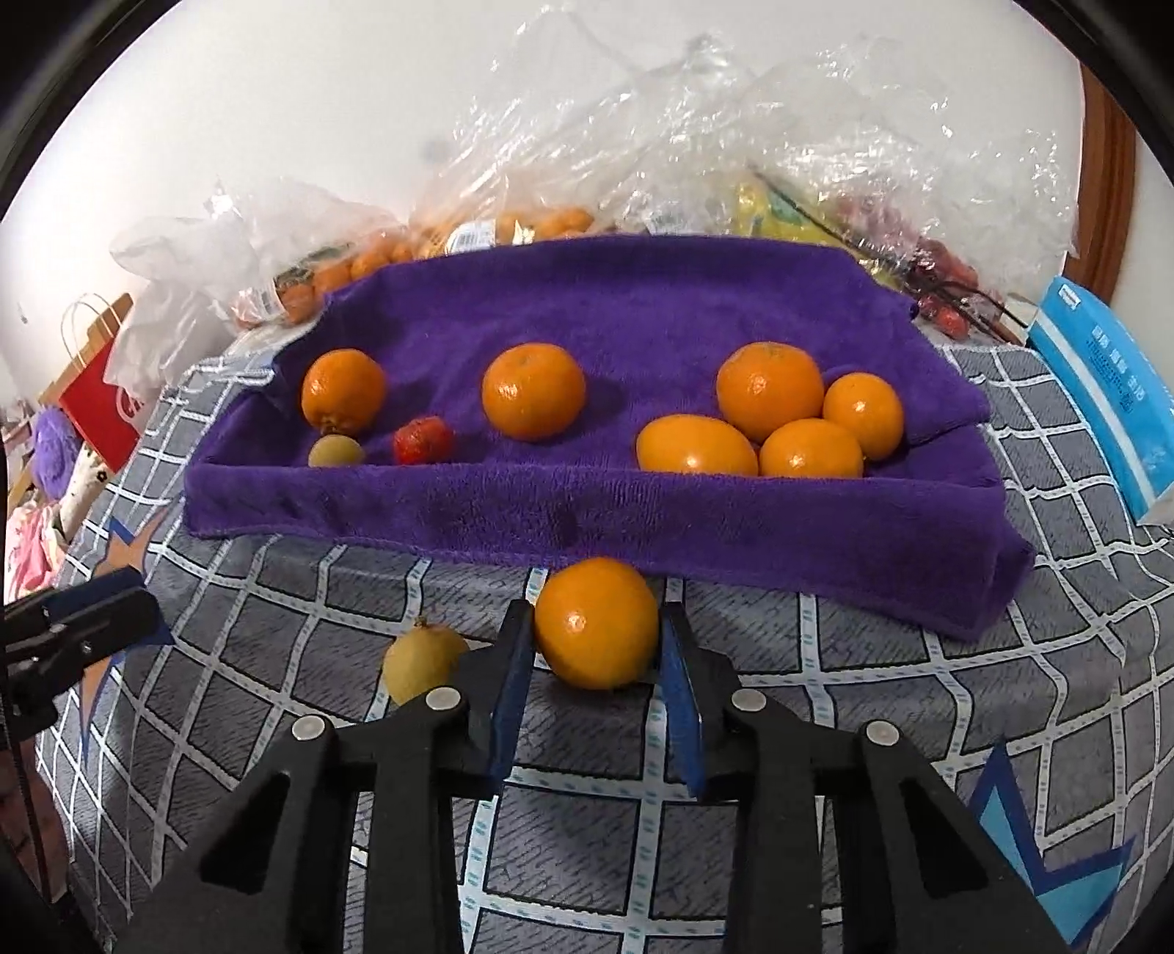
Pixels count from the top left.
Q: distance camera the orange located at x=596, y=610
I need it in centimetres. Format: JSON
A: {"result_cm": 10.5}
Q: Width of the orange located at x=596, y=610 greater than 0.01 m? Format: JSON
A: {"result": true}
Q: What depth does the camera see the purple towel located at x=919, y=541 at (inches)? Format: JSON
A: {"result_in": 4.2}
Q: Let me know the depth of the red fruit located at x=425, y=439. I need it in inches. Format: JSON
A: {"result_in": 6.4}
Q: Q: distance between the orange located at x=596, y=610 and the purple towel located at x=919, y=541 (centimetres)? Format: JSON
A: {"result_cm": 9.4}
